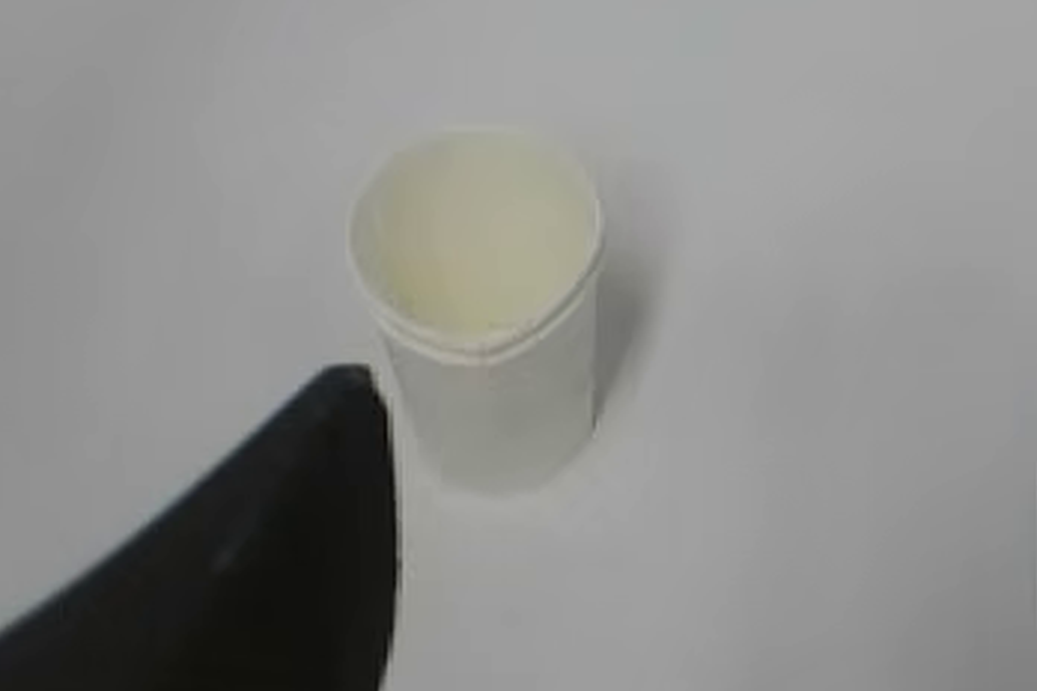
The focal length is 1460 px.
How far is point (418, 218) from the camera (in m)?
0.417
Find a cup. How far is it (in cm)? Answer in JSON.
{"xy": [478, 221], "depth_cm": 42.7}
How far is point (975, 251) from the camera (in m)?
0.503
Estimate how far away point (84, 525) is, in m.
0.425
